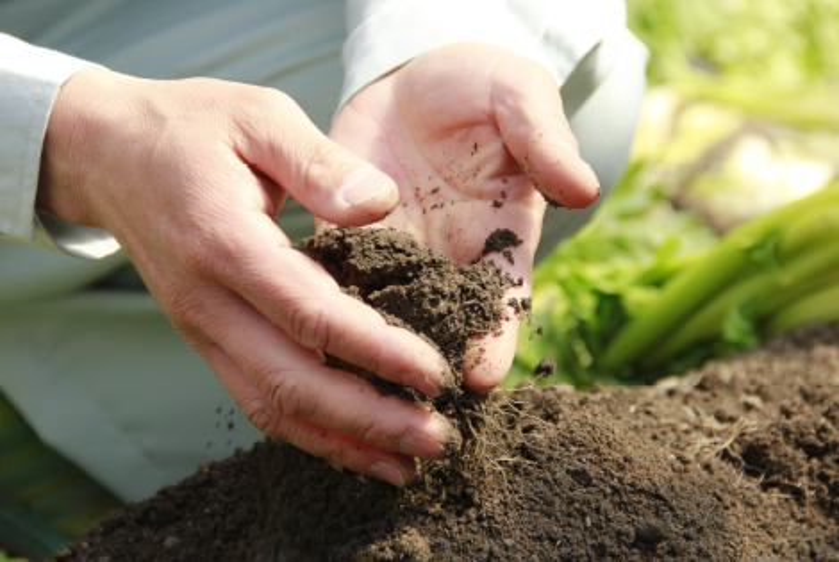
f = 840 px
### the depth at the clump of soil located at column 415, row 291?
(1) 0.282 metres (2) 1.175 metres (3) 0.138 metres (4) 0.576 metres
1

